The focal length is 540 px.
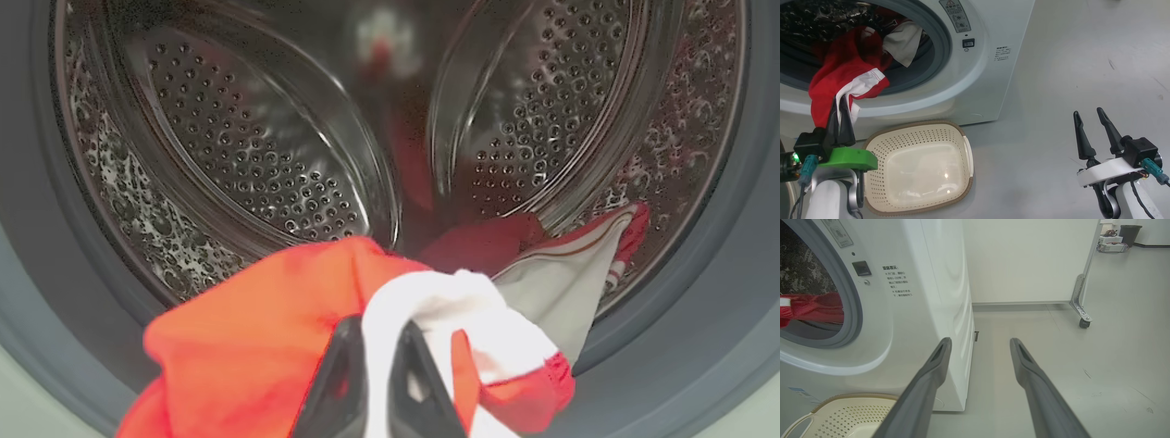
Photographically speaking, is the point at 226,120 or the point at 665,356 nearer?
the point at 665,356

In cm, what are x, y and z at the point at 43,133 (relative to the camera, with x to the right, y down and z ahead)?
(-12.1, -2.9, 17.9)

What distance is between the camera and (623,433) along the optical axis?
0.22 meters

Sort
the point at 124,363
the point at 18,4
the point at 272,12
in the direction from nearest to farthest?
the point at 18,4, the point at 124,363, the point at 272,12

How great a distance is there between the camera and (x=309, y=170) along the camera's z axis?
518 millimetres

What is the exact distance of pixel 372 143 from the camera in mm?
513

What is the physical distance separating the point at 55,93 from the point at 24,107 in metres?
0.03

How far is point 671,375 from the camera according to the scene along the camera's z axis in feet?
0.72

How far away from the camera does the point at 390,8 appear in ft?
1.47

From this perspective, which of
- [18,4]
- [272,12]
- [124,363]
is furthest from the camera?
[272,12]

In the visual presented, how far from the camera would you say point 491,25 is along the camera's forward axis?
17.11 inches

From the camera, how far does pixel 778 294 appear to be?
0.19 metres

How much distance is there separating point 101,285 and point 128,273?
0.03 meters

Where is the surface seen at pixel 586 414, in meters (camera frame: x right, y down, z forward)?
(0.087, 0.088, 0.237)

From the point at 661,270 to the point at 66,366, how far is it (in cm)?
25.1

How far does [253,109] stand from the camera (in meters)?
0.49

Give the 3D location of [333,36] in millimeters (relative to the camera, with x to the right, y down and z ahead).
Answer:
(-50, -160, 472)

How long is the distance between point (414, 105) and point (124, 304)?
0.33m

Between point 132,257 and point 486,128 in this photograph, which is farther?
point 486,128

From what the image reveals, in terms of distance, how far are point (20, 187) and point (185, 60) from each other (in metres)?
0.33

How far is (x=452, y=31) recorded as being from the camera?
445 millimetres

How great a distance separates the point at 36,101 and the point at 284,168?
0.34 meters

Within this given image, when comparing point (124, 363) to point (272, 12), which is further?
point (272, 12)
